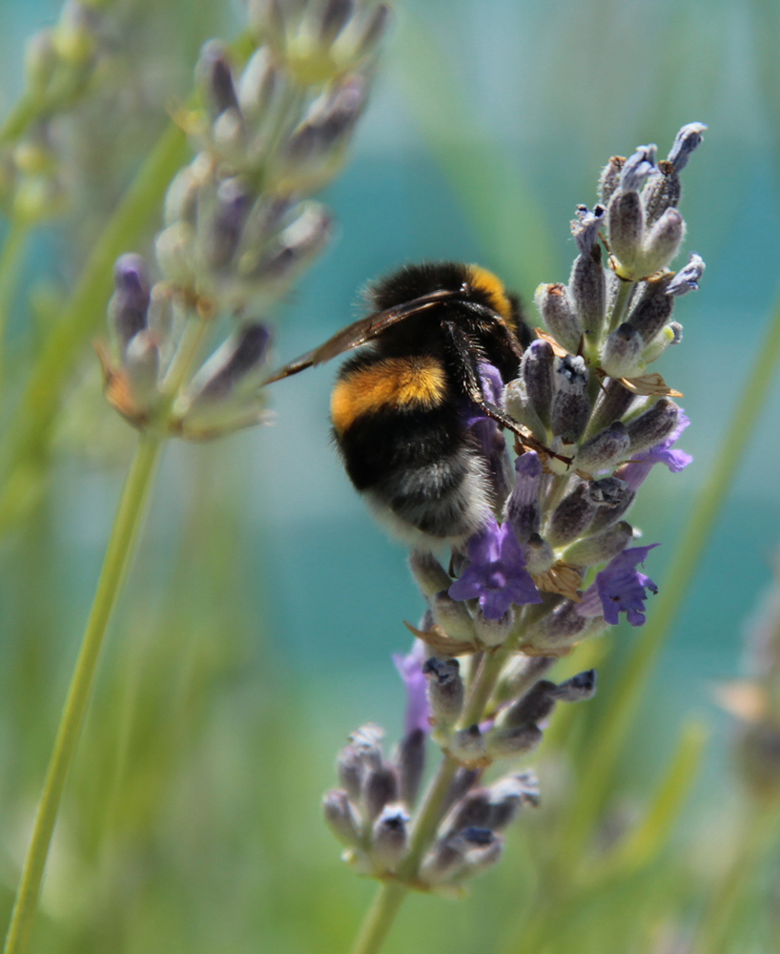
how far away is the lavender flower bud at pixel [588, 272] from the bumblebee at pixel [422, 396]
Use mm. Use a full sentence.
The segment joining the bumblebee at pixel [422, 396] and the lavender flower bud at pixel [588, 272] has a length of 18 millimetres.
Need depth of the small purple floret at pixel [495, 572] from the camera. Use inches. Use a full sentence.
Looking through the camera, the small purple floret at pixel [495, 572] is about 3.6 inches away.
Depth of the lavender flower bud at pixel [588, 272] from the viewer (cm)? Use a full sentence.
The z-distance from the camera to the lavender flower bud at pixel [588, 272] is 9.1 centimetres.
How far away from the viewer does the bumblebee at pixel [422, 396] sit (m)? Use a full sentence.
The distance between the lens and the bumblebee at pixel [422, 396] is 0.106 metres.
